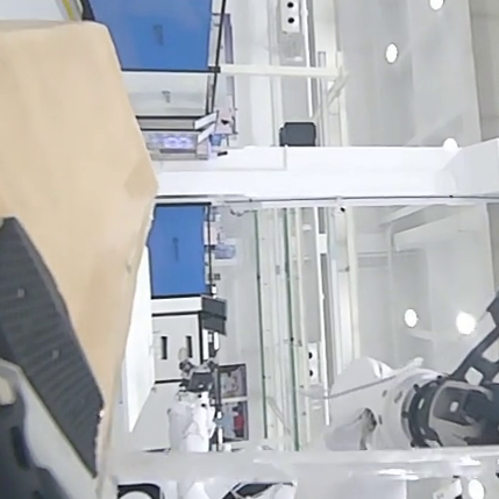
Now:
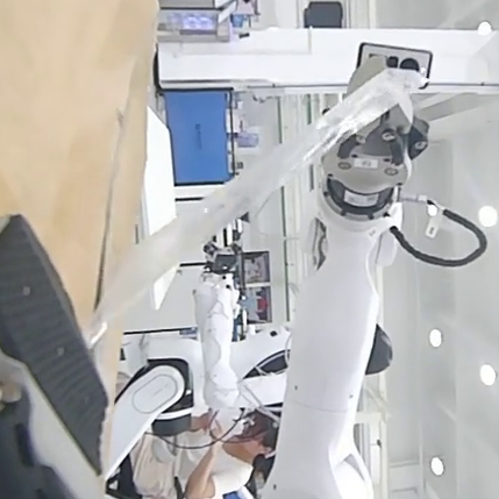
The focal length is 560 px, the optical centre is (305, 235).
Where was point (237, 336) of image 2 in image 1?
[213, 457]
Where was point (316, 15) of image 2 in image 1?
[291, 134]
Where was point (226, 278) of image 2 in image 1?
[201, 396]
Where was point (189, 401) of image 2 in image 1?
out of view
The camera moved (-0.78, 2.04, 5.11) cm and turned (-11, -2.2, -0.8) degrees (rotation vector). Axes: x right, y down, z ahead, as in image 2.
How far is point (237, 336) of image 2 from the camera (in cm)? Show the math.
Match in image 1: (213, 457)
Lens distortion: small
With the camera's turn undone = (213, 457) rotated by (11, 2.2, 0.8) degrees = (237, 338)
Disparity in y = 338 - 336 = 2 px, too small to triangulate
Depth ≈ 199.9 cm
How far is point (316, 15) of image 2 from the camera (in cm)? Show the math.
Match in image 1: (291, 134)
Lens distortion: small
With the camera's turn undone = (291, 134) rotated by (11, 2.2, 0.8) degrees = (315, 17)
Disparity in y = 17 - 15 = 2 px, too small to triangulate
Depth ≈ 593.1 cm
